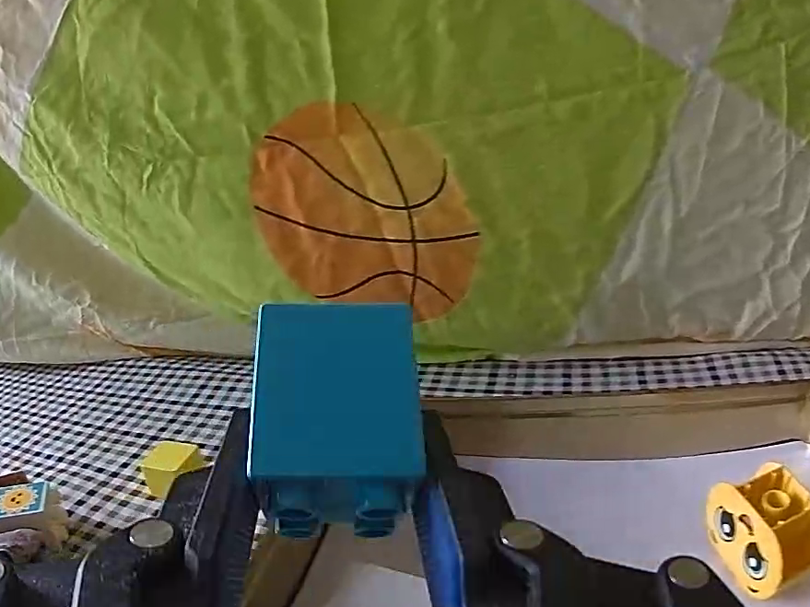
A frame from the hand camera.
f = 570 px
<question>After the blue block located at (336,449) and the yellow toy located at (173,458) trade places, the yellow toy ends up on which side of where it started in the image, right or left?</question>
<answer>Right</answer>
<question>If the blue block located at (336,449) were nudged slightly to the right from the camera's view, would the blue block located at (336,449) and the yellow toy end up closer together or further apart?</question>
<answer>Further apart</answer>
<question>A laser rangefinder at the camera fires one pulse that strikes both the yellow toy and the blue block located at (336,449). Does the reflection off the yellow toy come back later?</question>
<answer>Yes</answer>
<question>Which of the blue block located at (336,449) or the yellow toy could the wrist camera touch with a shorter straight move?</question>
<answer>The blue block</answer>
